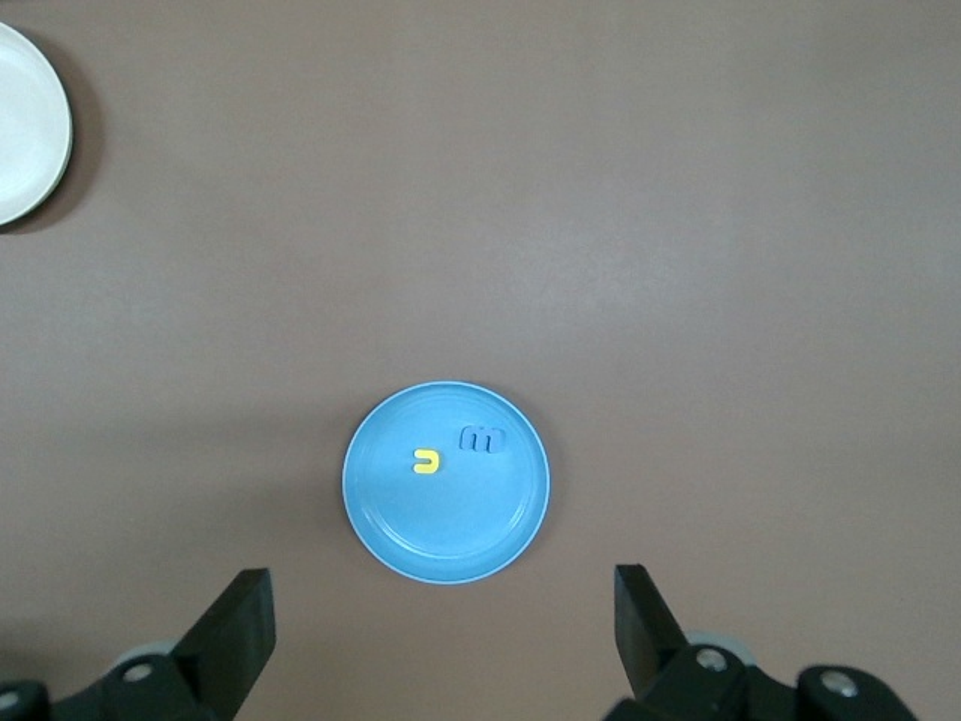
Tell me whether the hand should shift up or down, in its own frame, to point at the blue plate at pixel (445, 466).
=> down
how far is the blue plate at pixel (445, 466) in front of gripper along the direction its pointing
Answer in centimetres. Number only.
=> 40.2
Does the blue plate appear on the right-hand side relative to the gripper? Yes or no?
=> no
